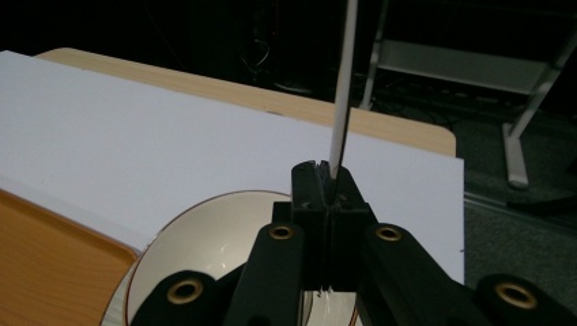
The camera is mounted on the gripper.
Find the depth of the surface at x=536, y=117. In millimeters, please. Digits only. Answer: 1616
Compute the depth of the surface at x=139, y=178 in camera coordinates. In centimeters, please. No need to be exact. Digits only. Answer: 31
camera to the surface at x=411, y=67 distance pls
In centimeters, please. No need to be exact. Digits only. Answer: 147
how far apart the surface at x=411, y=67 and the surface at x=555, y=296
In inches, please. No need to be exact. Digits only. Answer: 42
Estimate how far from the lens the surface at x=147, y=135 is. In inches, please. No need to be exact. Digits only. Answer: 14
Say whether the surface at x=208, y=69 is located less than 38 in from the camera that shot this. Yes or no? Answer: No
